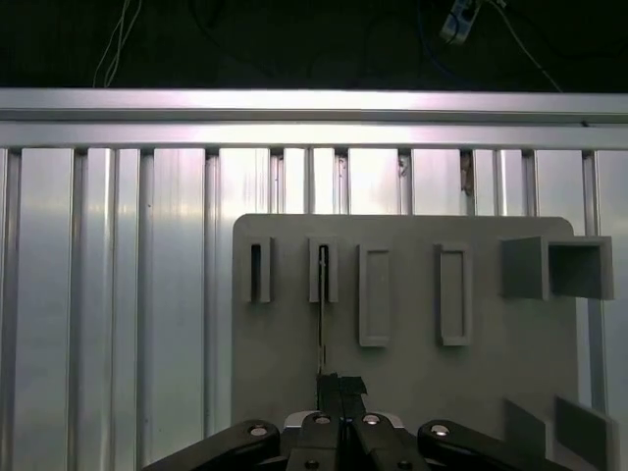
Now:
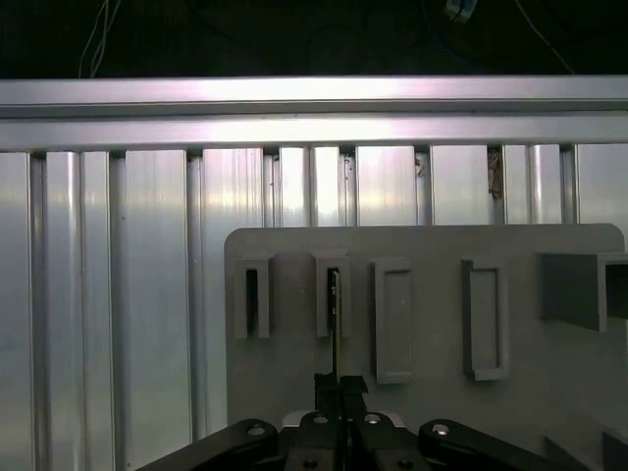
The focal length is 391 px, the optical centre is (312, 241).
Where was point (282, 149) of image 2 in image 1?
[286, 150]
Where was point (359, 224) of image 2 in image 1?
[350, 214]
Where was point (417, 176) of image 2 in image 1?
[401, 175]
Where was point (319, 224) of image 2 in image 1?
[315, 212]
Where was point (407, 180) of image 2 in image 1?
[392, 178]
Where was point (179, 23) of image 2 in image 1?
[189, 39]
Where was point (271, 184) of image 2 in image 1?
[276, 180]
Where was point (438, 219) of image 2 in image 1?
[417, 211]
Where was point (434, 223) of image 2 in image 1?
[413, 214]
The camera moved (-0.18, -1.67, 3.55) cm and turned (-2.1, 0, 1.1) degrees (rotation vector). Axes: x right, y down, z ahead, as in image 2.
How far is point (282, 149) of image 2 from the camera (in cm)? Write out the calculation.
Match in image 1: (286, 150)
Lens distortion: small
With the camera's turn undone = (286, 150) rotated by (2.1, 0, -1.1) degrees = (284, 135)
Shift in y = 135 − 149 = -14 px
Pixels from centre = 135 − 241 = -106 px
Depth = (focal length × move down − pixels from centre × move ahead) ÷ shift = (391 × (-1.67) − (-106) × 3.55) ÷ (-14) = (-652.97 − (-376.3)) ÷ (-14) = -276.67 ÷ (-14) = 19.8 cm
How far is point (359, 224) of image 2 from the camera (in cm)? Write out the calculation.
Match in image 1: (350, 214)
Lens distortion: small
With the camera's turn undone = (350, 214) rotated by (2.1, 0, -1.1) degrees = (349, 199)
Shift in y = 199 − 224 = -25 px
Pixels from centre = 199 − 241 = -42 px
Depth = (focal length × move down − pixels from centre × move ahead) ÷ shift = (391 × (-1.67) − (-42) × 3.55) ÷ (-25) = (-652.97 − (-149.1)) ÷ (-25) = -503.87 ÷ (-25) = 20.2 cm
